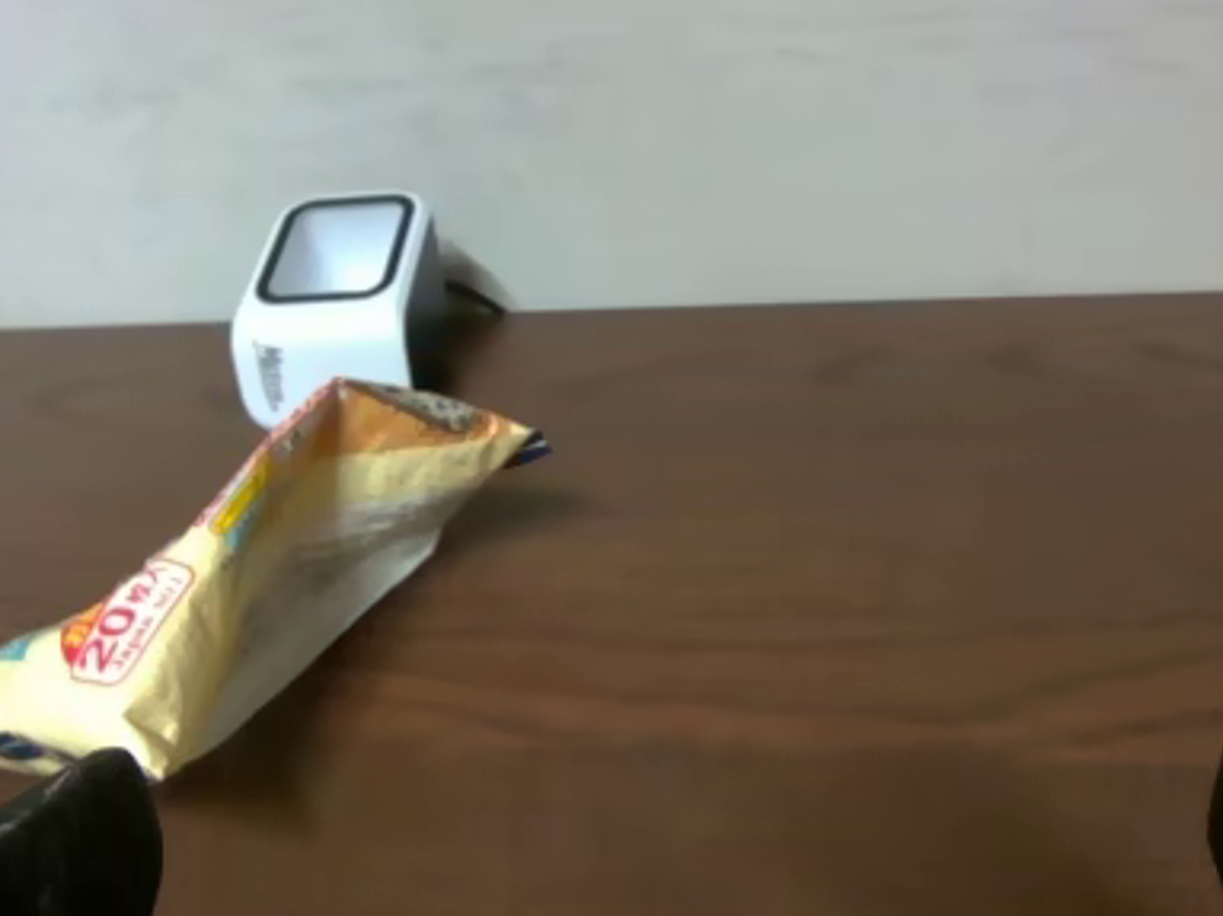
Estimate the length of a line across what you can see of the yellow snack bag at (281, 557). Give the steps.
Real size ≈ 17.7 cm
Edge pixels: (6, 765), (477, 410)
Size in the image = sqrt((477 - 6)^2 + (765 - 410)^2) = 590 px
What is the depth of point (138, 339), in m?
0.654
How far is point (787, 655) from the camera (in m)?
0.354
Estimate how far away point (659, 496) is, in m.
0.445
